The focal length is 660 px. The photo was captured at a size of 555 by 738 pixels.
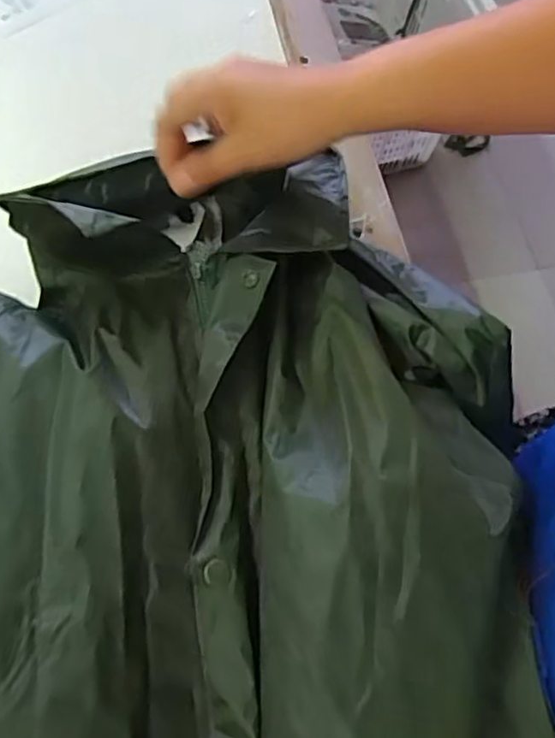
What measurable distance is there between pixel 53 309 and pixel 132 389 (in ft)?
0.412

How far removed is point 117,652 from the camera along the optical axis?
0.349 m

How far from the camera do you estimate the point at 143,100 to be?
0.590 meters

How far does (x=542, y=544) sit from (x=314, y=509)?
0.146 metres

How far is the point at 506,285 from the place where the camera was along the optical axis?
1429 millimetres

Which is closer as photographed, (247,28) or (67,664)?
(67,664)

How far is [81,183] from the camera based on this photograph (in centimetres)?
43.0

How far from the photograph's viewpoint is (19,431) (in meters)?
0.361

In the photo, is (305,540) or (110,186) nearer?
(305,540)

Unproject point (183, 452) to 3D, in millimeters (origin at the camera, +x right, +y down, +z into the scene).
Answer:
(-55, 47, 392)

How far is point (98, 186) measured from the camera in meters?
0.438

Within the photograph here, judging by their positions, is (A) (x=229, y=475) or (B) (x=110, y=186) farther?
(B) (x=110, y=186)

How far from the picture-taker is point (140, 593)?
366mm

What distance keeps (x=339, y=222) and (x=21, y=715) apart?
0.307m

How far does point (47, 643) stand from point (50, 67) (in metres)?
0.498

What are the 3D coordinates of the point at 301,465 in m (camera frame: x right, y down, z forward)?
(0.012, 0.052, 0.383)

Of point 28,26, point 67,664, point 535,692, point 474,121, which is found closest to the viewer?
point 67,664

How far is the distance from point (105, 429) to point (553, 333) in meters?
1.210

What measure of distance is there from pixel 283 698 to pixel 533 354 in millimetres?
1174

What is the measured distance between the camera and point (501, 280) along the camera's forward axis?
1.442 meters

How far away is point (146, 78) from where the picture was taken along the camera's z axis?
59.1 centimetres

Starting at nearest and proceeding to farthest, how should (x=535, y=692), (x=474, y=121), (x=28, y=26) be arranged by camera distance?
(x=474, y=121), (x=535, y=692), (x=28, y=26)

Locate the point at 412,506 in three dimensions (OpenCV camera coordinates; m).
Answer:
(0.071, 0.071, 0.377)
